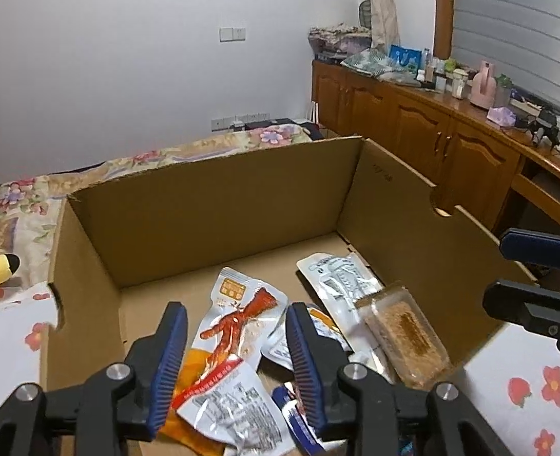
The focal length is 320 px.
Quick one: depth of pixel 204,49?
1.66 m

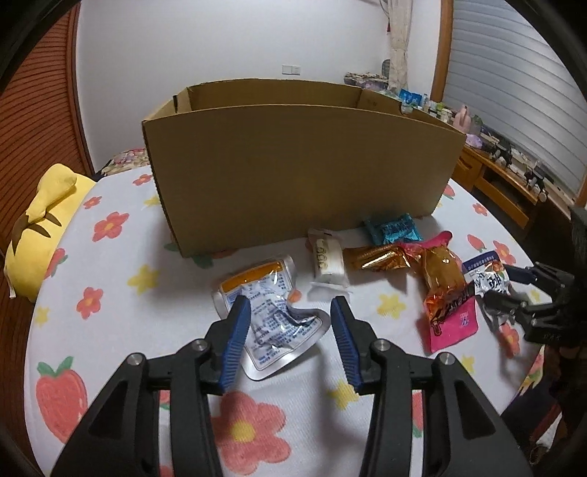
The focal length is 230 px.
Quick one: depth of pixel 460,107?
1.16 m

